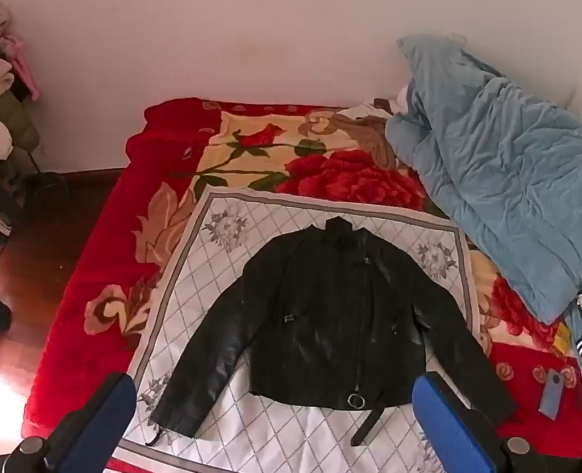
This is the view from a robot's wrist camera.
Query: Is it the case that pixel (484, 118) is closer to the camera than the bed at (79, 320)? (Y/N)
Result: N.
Query: which one is more distant the patterned cloth at (303, 452) or pixel (153, 205)
Result: The farther one is pixel (153, 205).
Query: Distance of pixel (388, 36) from the lens in metres?
Result: It's 1.208 meters away.
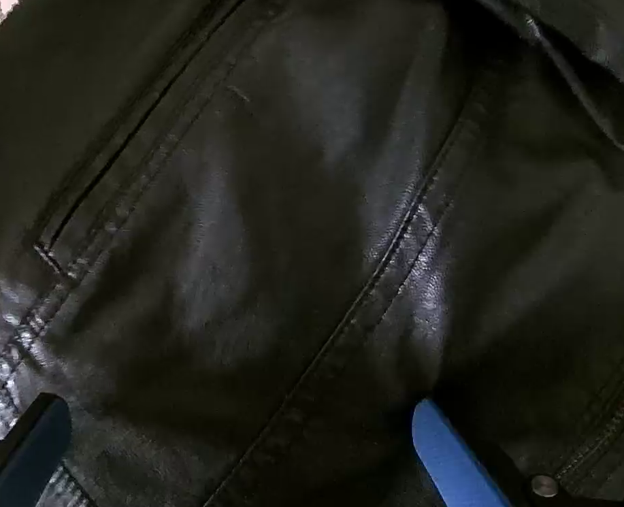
Query: Distance of the black leather jacket at (304, 221) from the lens in metres?
Result: It's 0.117 meters away.
